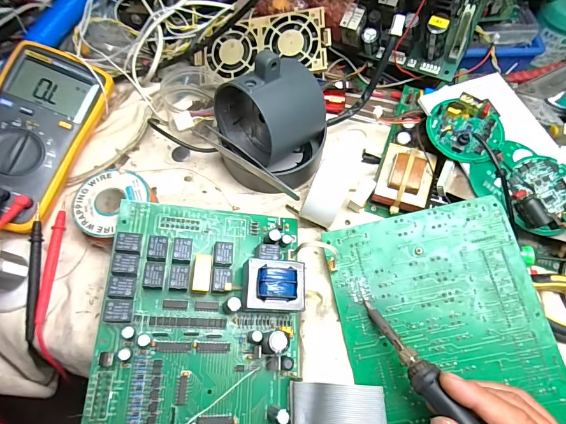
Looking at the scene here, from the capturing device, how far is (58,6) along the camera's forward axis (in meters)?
0.414

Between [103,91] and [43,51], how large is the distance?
0.066 metres

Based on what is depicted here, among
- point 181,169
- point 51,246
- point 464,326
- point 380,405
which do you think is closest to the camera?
point 380,405

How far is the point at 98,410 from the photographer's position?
0.264 meters

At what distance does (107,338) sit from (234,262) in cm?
11.4

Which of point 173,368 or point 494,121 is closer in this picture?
point 173,368

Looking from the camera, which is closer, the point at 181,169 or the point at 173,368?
the point at 173,368

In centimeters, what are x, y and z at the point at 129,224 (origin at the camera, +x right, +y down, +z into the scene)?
(-13.0, 1.0, 31.2)

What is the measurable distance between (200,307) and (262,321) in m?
0.055

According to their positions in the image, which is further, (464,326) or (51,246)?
(51,246)

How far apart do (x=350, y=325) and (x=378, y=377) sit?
1.82 inches

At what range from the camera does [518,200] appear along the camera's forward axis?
0.321 meters

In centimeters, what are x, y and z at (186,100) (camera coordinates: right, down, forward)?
(-10.9, -12.6, 41.8)

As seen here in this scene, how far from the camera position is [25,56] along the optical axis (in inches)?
13.98

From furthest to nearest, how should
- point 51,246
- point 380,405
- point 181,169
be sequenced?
point 181,169
point 51,246
point 380,405

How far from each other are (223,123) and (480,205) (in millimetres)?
248

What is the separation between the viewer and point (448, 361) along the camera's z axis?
30.0 cm

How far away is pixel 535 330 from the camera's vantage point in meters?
0.295

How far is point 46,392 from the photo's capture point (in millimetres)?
392

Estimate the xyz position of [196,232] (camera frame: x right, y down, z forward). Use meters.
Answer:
(-0.076, 0.018, 0.328)

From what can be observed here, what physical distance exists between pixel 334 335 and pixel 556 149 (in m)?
0.277

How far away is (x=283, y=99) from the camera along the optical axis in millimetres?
319

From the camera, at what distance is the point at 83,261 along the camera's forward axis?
1.095 feet
